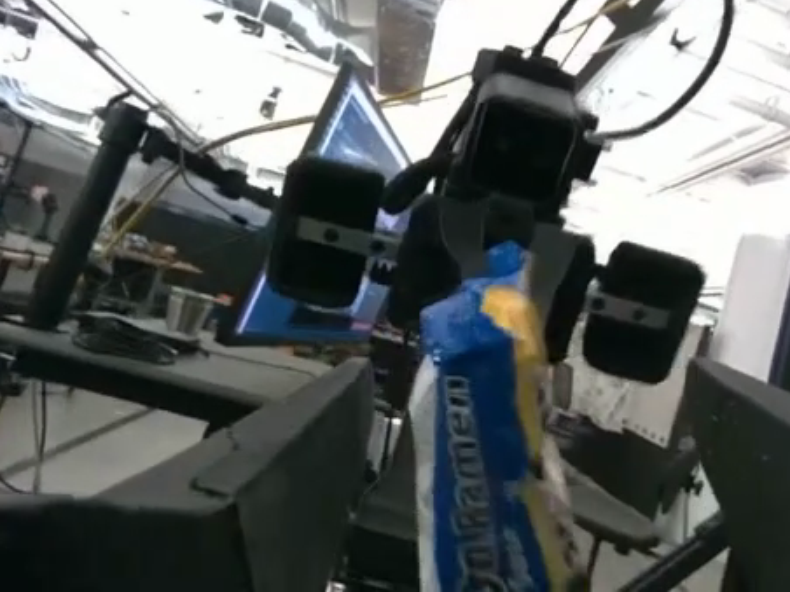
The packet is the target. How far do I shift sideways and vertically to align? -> 1 centimetre left; 3 centimetres down
